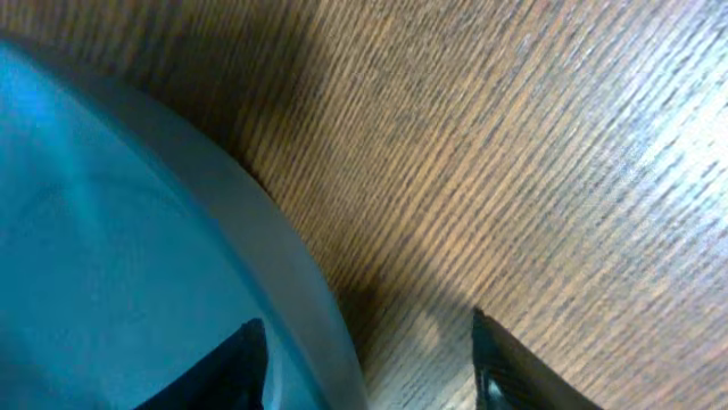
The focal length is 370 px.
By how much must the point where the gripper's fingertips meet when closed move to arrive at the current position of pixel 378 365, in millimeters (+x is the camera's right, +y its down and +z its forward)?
(5, 13, 15)

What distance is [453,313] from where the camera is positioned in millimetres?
99

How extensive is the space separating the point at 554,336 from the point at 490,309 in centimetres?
1.7

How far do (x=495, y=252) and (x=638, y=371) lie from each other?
4.6 centimetres

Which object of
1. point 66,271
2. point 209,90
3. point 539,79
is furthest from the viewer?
point 66,271

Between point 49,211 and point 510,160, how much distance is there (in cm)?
13.8

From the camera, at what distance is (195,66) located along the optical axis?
0.327 ft

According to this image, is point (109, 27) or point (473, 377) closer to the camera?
point (473, 377)

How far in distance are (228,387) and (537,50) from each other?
9.4 centimetres

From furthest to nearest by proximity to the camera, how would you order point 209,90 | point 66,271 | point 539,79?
1. point 66,271
2. point 209,90
3. point 539,79

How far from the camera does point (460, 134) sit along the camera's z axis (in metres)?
0.087

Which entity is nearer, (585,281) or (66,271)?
(585,281)

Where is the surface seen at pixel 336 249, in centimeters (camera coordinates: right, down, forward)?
(-0.7, 1.3, 10.4)

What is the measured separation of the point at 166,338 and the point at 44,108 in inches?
3.02

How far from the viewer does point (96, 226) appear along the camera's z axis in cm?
11.3

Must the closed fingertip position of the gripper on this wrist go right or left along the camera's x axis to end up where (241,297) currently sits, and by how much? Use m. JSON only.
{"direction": "left", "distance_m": 0.033}

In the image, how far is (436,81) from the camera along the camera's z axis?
85mm

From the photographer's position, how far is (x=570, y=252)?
0.087 metres

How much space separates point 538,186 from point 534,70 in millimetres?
26

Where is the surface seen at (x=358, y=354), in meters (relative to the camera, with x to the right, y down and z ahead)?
(-0.001, 0.046, 0.111)

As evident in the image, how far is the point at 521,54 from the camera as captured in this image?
0.079 metres

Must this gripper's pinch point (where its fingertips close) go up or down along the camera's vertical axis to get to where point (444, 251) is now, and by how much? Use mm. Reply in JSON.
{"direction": "up", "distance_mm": 23}

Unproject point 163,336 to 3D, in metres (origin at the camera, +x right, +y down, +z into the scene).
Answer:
(-0.064, 0.043, 0.119)

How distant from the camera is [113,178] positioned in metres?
0.105

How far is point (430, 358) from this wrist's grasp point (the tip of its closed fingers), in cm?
2.4

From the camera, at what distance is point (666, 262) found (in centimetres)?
8.2
